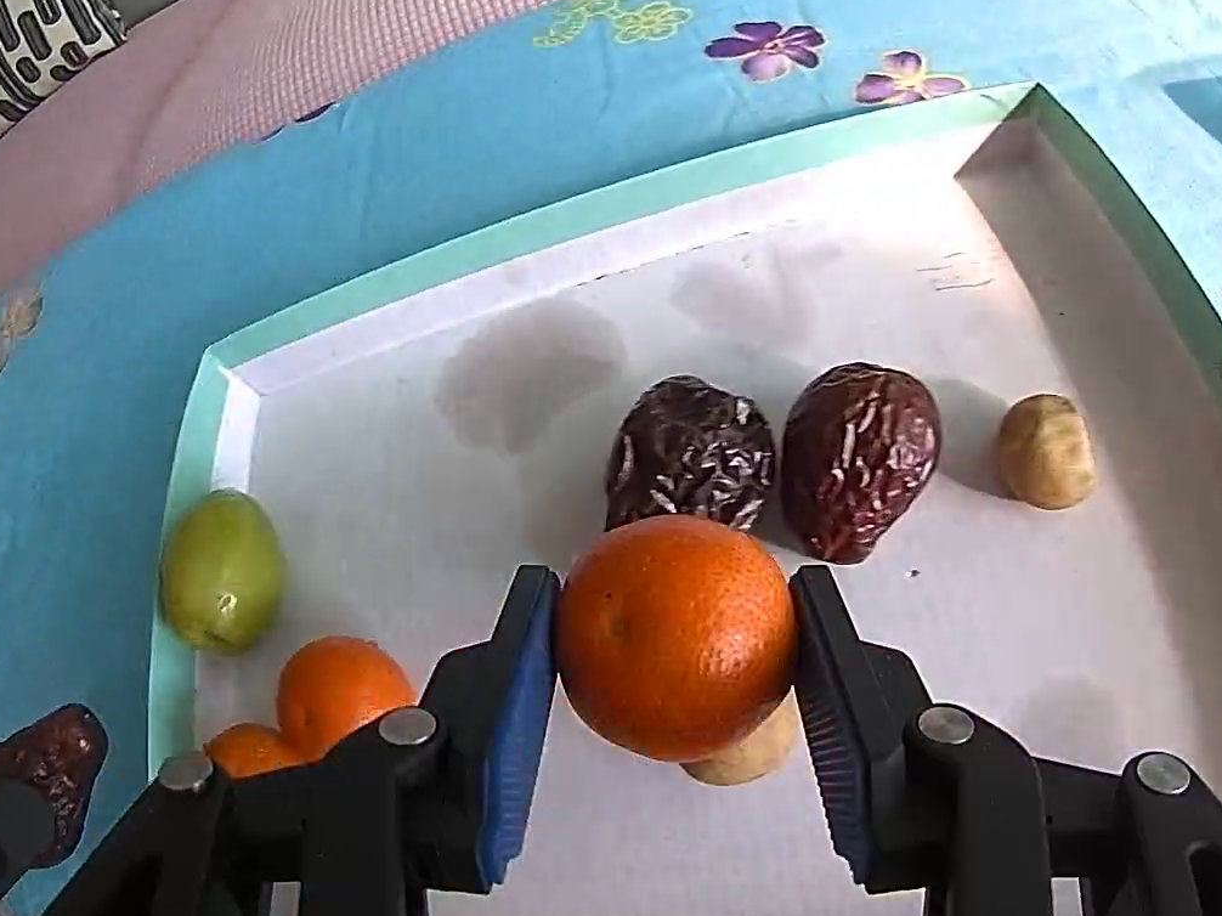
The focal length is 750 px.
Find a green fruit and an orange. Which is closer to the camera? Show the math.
Green fruit: at (224, 572), depth ≈ 17.2 cm
Orange: at (677, 637), depth ≈ 9.7 cm
Depths: 9.7 < 17.2
Closer: orange
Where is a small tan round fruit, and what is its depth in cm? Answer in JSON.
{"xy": [1044, 451], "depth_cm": 14.6}
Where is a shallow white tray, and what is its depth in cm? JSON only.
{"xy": [1197, 532], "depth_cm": 14.4}
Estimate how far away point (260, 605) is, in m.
0.18
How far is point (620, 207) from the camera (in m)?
0.21
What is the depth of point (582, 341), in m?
0.22
